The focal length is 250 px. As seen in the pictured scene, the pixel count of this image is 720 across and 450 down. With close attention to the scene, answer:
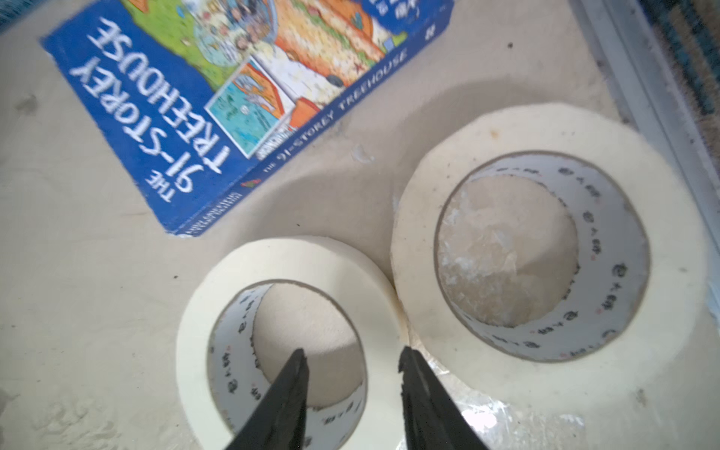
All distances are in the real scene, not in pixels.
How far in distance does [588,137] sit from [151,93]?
0.223 m

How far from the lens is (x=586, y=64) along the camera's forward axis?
0.444 ft

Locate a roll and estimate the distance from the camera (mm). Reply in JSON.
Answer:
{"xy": [202, 331], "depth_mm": 123}

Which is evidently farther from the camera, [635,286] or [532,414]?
[532,414]

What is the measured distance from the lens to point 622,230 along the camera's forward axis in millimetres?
109

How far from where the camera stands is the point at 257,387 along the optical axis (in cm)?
15.0

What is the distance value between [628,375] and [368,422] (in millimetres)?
104

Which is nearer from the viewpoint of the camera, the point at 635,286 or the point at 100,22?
the point at 635,286

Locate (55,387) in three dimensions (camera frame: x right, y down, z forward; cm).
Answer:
(-22.2, 11.4, 18.6)

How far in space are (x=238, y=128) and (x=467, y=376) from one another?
16.2 cm

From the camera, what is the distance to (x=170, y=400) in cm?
17.0

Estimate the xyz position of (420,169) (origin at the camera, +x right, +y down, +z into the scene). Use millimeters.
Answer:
(29, -22, 113)

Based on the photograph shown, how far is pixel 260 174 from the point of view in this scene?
0.151 m

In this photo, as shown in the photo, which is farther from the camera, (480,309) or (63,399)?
(63,399)

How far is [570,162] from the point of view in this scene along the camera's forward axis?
108 mm

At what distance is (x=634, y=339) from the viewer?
97mm

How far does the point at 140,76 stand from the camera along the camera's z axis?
147mm

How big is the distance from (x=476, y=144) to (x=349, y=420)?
0.447 ft
